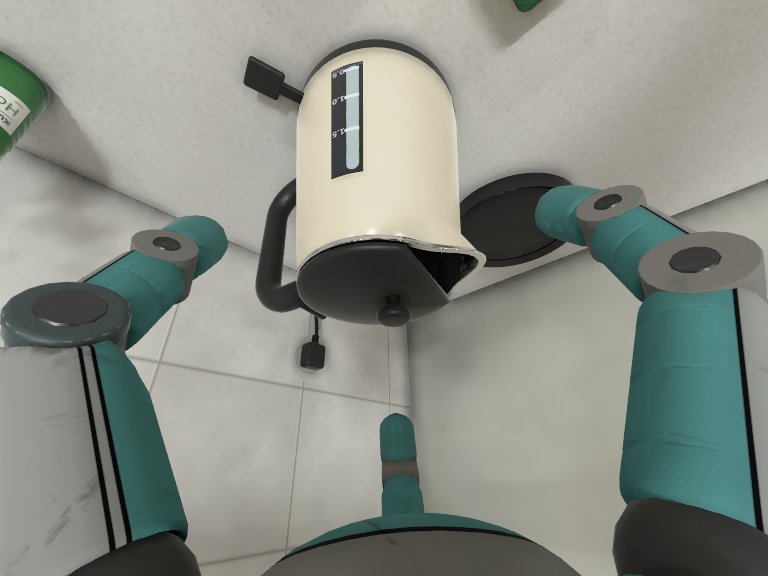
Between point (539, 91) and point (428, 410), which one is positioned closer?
point (539, 91)

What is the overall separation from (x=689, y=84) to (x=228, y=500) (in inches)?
25.75

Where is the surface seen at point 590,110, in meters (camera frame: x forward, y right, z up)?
(0.334, 0.209, 0.180)

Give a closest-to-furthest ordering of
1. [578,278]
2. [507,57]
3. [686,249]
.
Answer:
[686,249] → [507,57] → [578,278]

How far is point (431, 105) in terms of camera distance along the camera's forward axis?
0.26 metres

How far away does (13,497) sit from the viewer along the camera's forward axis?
51 mm

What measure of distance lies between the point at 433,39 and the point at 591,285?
0.43 meters

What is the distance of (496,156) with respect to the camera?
1.250ft

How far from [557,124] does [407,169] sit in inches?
8.99

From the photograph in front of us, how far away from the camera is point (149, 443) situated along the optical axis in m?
0.06

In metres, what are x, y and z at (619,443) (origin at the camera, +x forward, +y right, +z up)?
(0.434, 0.310, -0.205)

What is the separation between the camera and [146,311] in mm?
93

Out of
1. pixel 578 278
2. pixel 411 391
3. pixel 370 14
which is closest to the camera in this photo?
pixel 370 14

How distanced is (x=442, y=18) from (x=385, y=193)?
17.2 cm

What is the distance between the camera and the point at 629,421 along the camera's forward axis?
0.212 feet

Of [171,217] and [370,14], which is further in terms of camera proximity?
[171,217]

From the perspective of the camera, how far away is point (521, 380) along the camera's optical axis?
549 millimetres

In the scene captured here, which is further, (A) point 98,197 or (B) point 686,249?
(A) point 98,197

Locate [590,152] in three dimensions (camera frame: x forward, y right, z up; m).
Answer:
(0.378, 0.237, 0.155)

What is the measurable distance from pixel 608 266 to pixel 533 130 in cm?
31.0

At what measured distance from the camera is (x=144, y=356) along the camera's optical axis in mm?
379

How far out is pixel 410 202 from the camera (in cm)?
21.1

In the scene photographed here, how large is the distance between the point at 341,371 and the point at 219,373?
209mm
